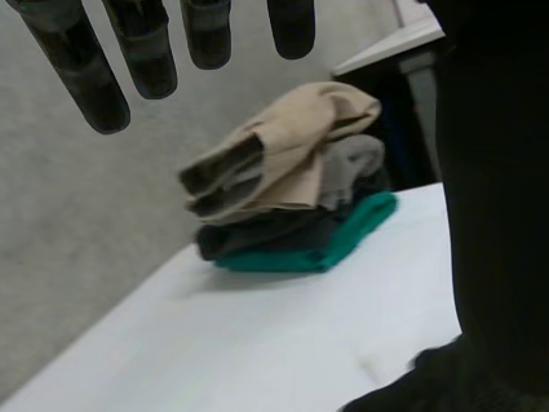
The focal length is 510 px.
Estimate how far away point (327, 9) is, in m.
1.795
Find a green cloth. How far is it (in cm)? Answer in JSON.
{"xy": [376, 208], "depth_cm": 69.5}
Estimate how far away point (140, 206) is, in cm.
90.3
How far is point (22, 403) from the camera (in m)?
0.626
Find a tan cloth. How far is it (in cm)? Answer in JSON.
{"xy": [268, 165], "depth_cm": 54.3}
